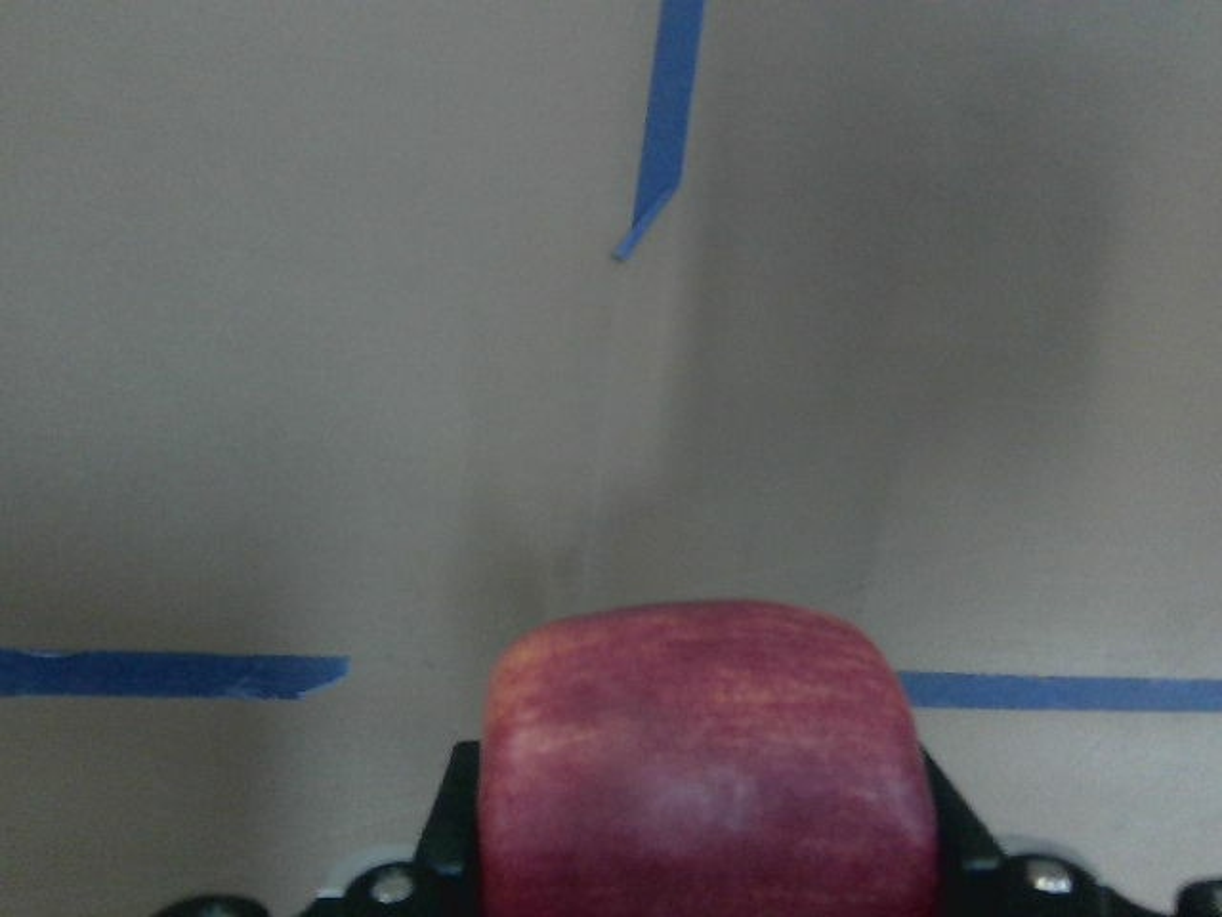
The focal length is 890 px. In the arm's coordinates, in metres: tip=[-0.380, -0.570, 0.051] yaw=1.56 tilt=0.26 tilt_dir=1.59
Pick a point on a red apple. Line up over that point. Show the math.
Red apple: pixel (711, 759)
Going straight down, the gripper lands at: (684, 779)
Error right in the image: about 0.002 m
Error up in the image: about 0.008 m
Image right, in the arm's axes = (cos(yaw), sin(yaw)) = (cos(1.56), sin(1.56)) = (0.011, 1.000)
Image up, in the arm's axes = (-sin(yaw), cos(yaw)) = (-1.000, 0.011)
Move = error right * image right + error up * image up = 0.002 * (0.011, 1.000) + 0.008 * (-1.000, 0.011) = (-0.008, 0.002) m
New position = tip + move = (-0.380, -0.570) + (-0.008, 0.002) = (-0.388, -0.568) m
Distance to move = sqrt((-0.008)^2 + 0.002^2) = 0.008 m
Lined up already (within 0.02 m)? 0.008 < 0.02, so yes
